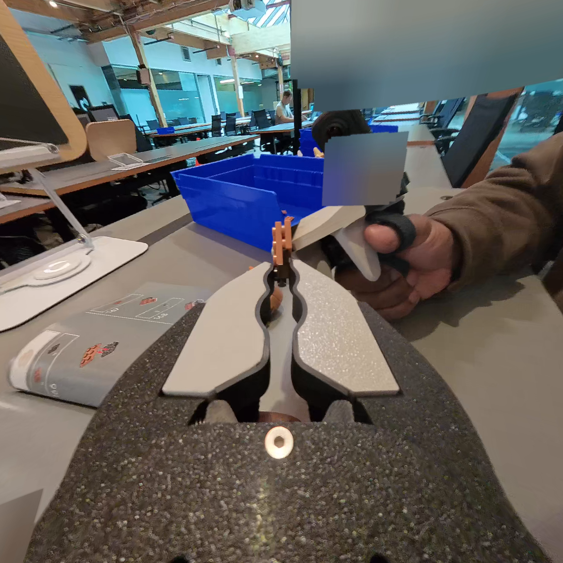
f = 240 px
When pixel <11, 229> and pixel <132, 262> are compared by camera distance, the farther is pixel <11, 229>.
Of pixel <90, 364> and pixel <145, 7>, the one sitting further away is pixel <145, 7>.
In camera coordinates, pixel <456, 488> has a depth of 4.3 centimeters.
From the viewpoint of this photo, pixel <408, 320> is 24.8 centimeters away.
Pixel <408, 320> and pixel <145, 7> are 804.5 centimeters apart.
In camera coordinates, pixel <554, 94> has a depth of 314.5 centimeters.
Taking depth into account, pixel <11, 229> and pixel <456, 488> are 184.4 centimeters apart.
